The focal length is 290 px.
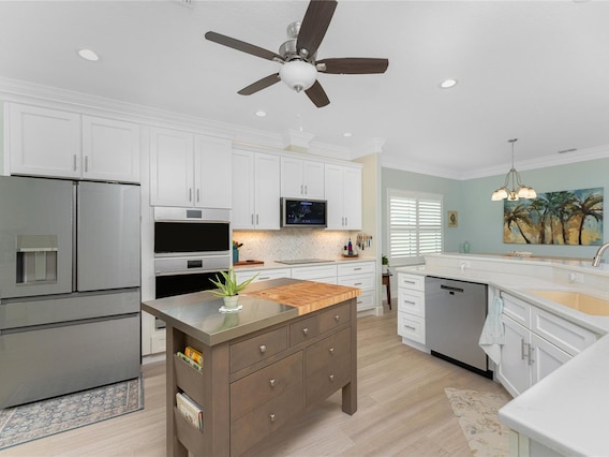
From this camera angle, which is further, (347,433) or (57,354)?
(57,354)

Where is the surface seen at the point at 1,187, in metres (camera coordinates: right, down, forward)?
(-2.46, -0.34, 2.39)

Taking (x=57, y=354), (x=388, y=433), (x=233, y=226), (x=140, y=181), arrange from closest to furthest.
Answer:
(x=388, y=433), (x=57, y=354), (x=140, y=181), (x=233, y=226)

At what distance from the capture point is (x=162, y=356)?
3.30m

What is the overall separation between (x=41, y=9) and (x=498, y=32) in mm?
3185

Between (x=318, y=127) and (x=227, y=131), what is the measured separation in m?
1.28

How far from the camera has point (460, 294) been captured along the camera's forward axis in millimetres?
2831

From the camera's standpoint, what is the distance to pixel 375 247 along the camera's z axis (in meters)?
4.86

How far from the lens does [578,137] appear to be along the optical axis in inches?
175

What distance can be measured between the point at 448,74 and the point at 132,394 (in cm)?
410

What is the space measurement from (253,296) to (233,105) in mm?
2403

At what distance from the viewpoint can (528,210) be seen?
5810mm

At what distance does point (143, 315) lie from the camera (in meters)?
3.18

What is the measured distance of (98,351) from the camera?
2.68 m

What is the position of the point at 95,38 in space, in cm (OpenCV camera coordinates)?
(-158, -144, 221)

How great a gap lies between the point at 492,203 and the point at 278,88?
5.70 meters

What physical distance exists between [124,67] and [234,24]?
120 cm

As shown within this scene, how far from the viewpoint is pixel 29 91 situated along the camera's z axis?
2.86m

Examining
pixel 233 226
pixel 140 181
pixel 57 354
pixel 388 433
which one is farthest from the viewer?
pixel 233 226

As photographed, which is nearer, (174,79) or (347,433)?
(347,433)

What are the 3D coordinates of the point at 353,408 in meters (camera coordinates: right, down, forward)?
(0.38, 1.38, 2.20)

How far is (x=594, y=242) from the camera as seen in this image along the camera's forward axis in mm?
4946

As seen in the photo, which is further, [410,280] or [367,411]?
[410,280]
